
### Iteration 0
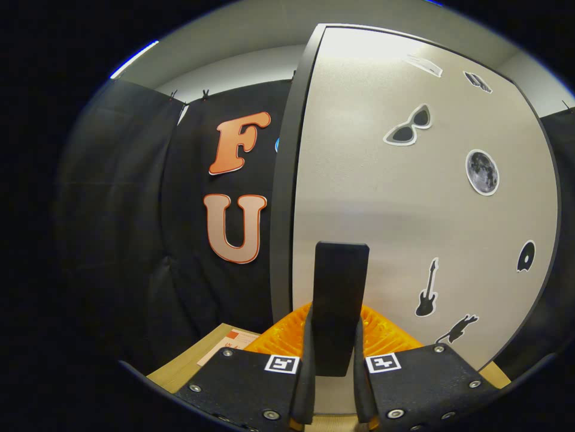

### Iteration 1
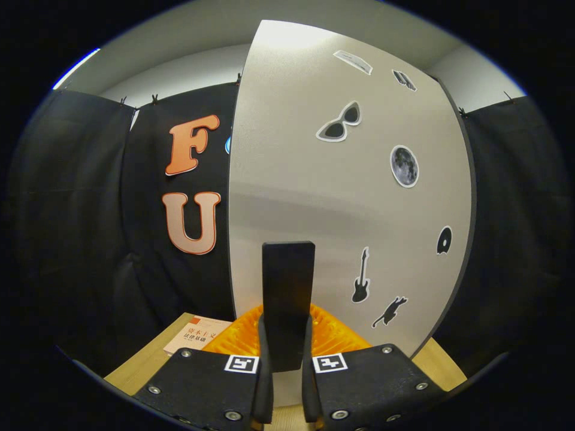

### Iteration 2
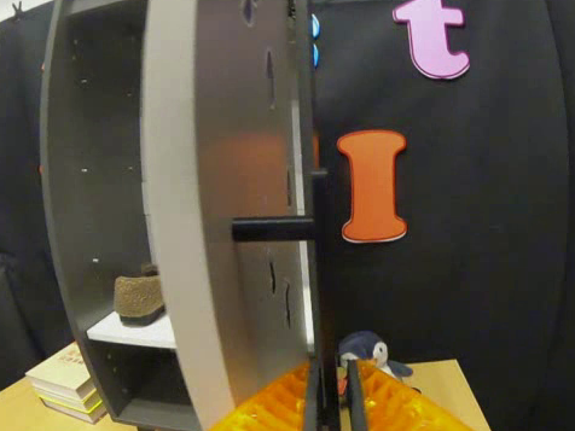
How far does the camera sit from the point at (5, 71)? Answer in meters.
The camera is 0.934 metres from the point at (5, 71).

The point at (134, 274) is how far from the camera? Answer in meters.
It's roughly 0.694 metres from the lens.

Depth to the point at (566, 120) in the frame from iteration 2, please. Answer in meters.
Close to 0.759 metres.

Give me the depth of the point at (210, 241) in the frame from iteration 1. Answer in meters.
0.691 metres, roughly.

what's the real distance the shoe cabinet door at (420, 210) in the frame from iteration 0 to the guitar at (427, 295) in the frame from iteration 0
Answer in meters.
Looks like 0.079 metres.

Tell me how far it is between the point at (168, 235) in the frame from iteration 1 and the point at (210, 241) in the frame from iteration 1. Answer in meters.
Roughly 0.214 metres.

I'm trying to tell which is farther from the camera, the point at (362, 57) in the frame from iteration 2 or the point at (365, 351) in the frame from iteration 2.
The point at (362, 57) in the frame from iteration 2 is further away.

